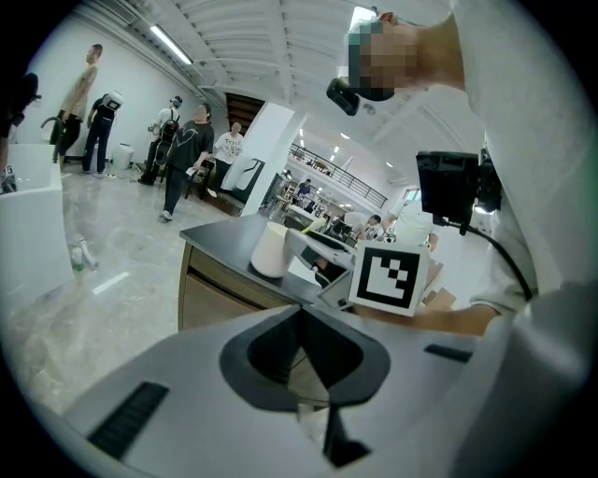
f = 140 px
**Question:** Camera-wise, the surface at column 263, row 114 or the surface at column 175, row 288, which is closer? Answer in a sentence.
**Answer:** The nearer one is the surface at column 175, row 288.

**Question:** Estimate how far from the lens the surface at column 392, row 133 is. (Unit: m) Answer in a sentence.
**Answer:** That's 1.82 m.

**Question:** Depth-wise, which is further back, the surface at column 247, row 147 or the surface at column 274, row 260? Answer in a sentence.
**Answer:** The surface at column 247, row 147 sits farther back.

**Question:** Does the camera see the surface at column 396, row 135 from a shorter distance than the surface at column 325, row 239?
**Answer:** no

**Question:** Calculate the distance from the surface at column 325, row 239 to the surface at column 175, row 288. (Unit: m) Answer in a sentence.
**Answer:** I get 1.19 m.

